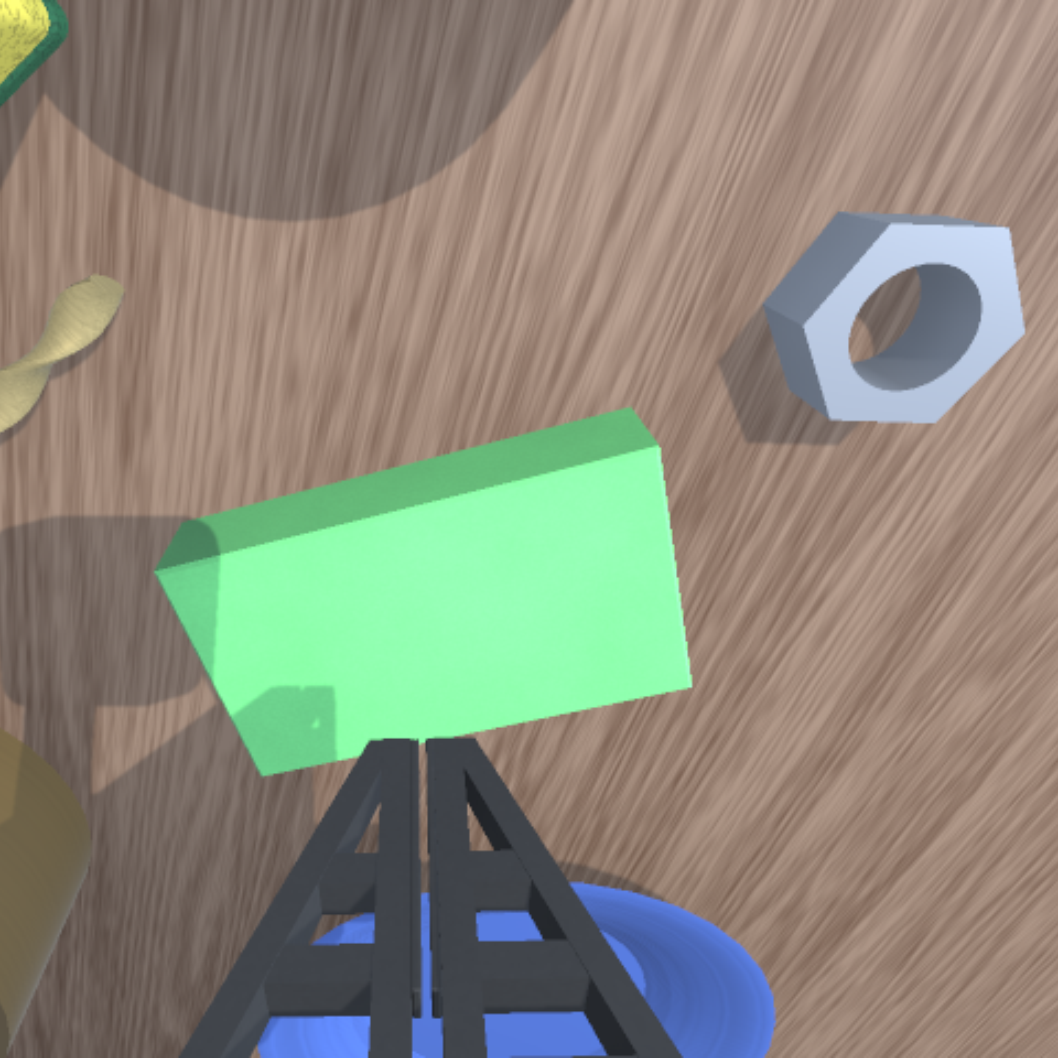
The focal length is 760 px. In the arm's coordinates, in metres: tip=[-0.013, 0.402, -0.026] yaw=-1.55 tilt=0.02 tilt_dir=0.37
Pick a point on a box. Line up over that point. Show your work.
Box: at (437, 594)
Going straight down, the gripper lands at: (420, 526)
Offset right in the picture ≈ 0.004 m
Offset up in the picture ≈ -0.014 m
Picture right, in the arm's axes = (cos(yaw), sin(yaw)) = (cos(-1.55), sin(-1.55)) = (0.021, -1.000)
Picture up, in the arm's axes = (-sin(yaw), cos(yaw)) = (1.000, 0.021)
Move = offset right × picture right + offset up × picture up = 0.004 × (0.021, -1.000) + (-0.014) × (1.000, 0.021) = (-0.014, -0.004) m
Target = tip + move = (-0.013, 0.402) + (-0.014, -0.004) = (-0.027, 0.398) m
Distance to move = √((-0.014)² + (-0.004)²) = 0.015 m
Lined up to begin with (within 0.02 m)? 0.015 < 0.02, so yes
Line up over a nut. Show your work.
Nut: at (937, 333)
Going straight down, the gripper lands at: (420, 526)
Offset right in the picture ≈ 0.092 m
Offset up in the picture ≈ 0.030 m
Picture right, in the arm's axes = (cos(yaw), sin(yaw)) = (cos(-1.55), sin(-1.55)) = (0.021, -1.000)
Picture up, in the arm's axes = (-sin(yaw), cos(yaw)) = (1.000, 0.021)
Move = offset right × picture right + offset up × picture up = 0.092 × (0.021, -1.000) + 0.030 × (1.000, 0.021) = (0.032, -0.091) m
Target = tip + move = (-0.013, 0.402) + (0.032, -0.091) = (0.019, 0.311) m
Distance to move = √(0.032² + (-0.091)²) = 0.096 m
Lined up to begin with (within 0.02 m)? 0.096 ≥ 0.02, so no
